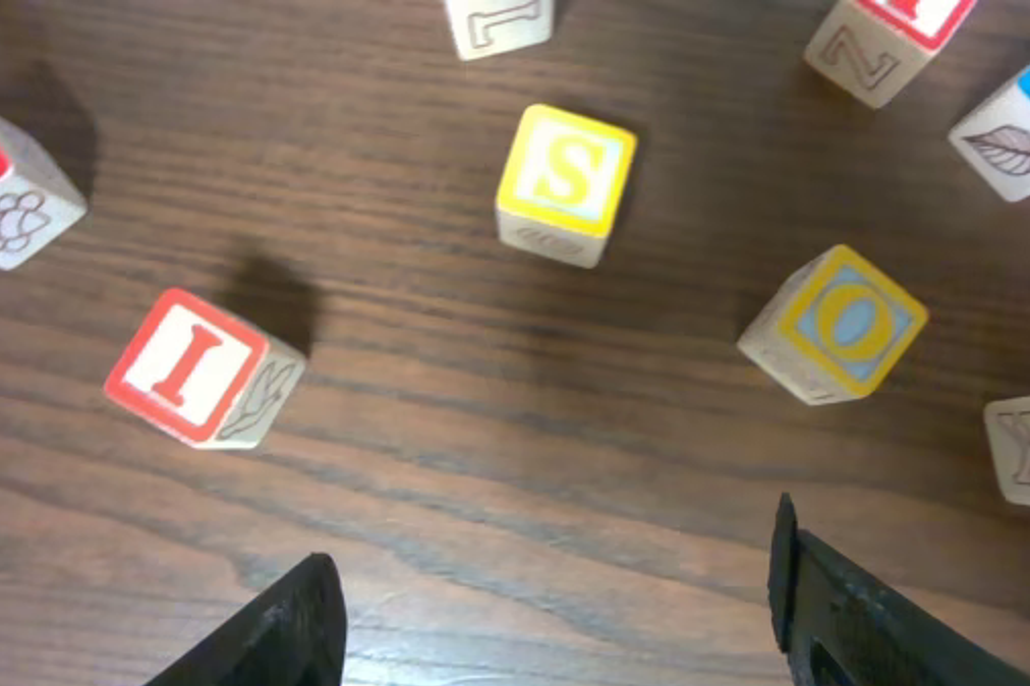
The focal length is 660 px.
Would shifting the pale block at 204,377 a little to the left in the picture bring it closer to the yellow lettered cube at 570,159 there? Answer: no
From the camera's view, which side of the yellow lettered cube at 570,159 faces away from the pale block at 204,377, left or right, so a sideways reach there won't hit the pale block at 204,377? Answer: right
